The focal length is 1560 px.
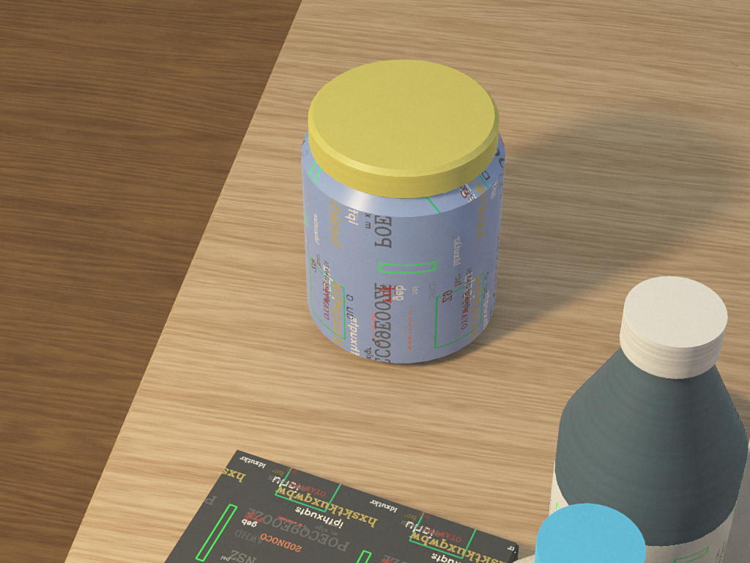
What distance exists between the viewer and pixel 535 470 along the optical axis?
649mm

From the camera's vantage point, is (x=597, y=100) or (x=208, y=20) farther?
(x=208, y=20)

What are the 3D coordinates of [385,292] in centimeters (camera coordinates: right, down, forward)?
(0.4, 0.5, 65.8)

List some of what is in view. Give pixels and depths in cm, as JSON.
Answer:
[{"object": "jar", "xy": [402, 210], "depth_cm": 62.8}]

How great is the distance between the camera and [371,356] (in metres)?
0.686

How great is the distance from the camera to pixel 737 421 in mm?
485

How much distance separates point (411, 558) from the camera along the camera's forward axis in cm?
59.2

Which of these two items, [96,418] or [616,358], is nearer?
[616,358]

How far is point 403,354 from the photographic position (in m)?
0.682

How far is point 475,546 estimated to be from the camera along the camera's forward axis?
1.954 feet

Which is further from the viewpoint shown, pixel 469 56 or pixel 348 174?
pixel 469 56

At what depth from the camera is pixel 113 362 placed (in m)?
1.765

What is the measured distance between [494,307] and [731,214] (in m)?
0.141

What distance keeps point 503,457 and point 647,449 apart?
0.189m

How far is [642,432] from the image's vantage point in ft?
1.534

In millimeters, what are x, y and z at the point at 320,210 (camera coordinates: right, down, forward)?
(-23, -30, 648)

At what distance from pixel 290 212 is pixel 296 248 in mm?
27

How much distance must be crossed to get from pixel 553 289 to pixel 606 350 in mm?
45
